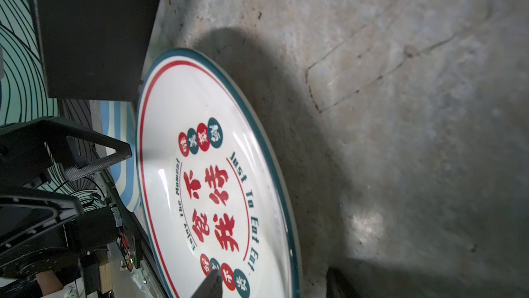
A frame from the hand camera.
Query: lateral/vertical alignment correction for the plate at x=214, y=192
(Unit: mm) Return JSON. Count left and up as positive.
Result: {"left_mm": 40, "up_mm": 4}
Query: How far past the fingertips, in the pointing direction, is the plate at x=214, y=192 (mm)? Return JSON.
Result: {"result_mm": 59}
